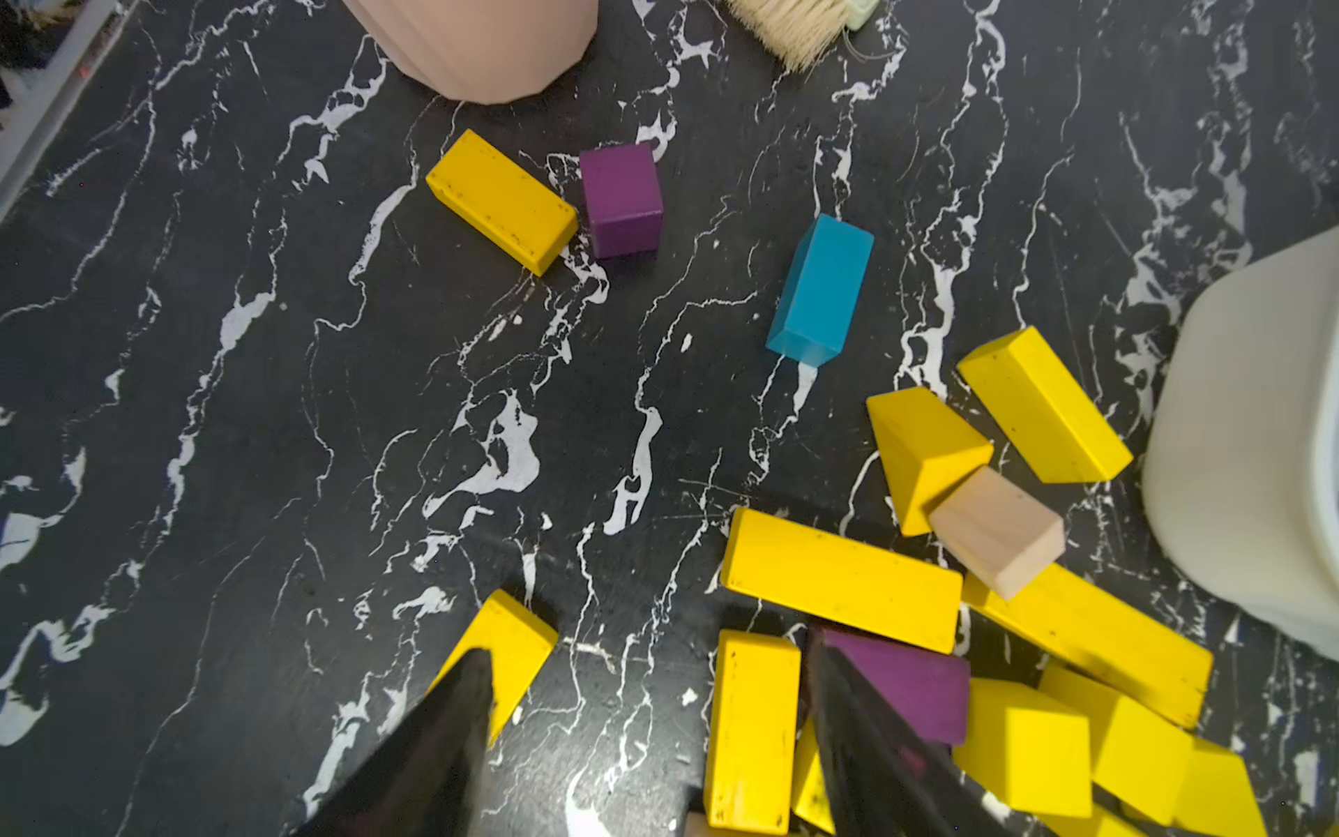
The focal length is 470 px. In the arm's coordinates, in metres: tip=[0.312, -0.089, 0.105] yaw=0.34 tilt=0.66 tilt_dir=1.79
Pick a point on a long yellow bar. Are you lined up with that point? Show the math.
Long yellow bar: at (842, 580)
Spot straight below the gripper: (633, 587)
Offset right in the image ≈ 0.079 m
Offset up in the image ≈ 0.004 m
Image right, in the arm's axes = (cos(yaw), sin(yaw)) = (cos(0.34), sin(0.34)) = (0.943, 0.333)
Image up, in the arm's axes = (-sin(yaw), cos(yaw)) = (-0.333, 0.943)
Move = offset right × image right + offset up × image up = 0.079 × (0.943, 0.333) + 0.004 × (-0.333, 0.943) = (0.073, 0.030) m
New position = tip + move = (0.312, -0.089) + (0.073, 0.030) = (0.385, -0.059) m
Length of the move = √(0.073² + 0.030²) = 0.079 m
Lined up (within 0.02 m)? 0.079 ≥ 0.02, so no
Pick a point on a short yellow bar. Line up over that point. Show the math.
Short yellow bar: at (754, 730)
Spot straight below the gripper: (633, 587)
Offset right in the image ≈ 0.043 m
Offset up in the image ≈ -0.045 m
Image right, in the arm's axes = (cos(yaw), sin(yaw)) = (cos(0.34), sin(0.34)) = (0.943, 0.333)
Image up, in the arm's axes = (-sin(yaw), cos(yaw)) = (-0.333, 0.943)
Move = offset right × image right + offset up × image up = 0.043 × (0.943, 0.333) + (-0.045) × (-0.333, 0.943) = (0.056, -0.028) m
New position = tip + move = (0.312, -0.089) + (0.056, -0.028) = (0.368, -0.117) m
Length of the move = √(0.056² + (-0.028)²) = 0.063 m
Already lined up (within 0.02 m)? 0.063 ≥ 0.02, so no
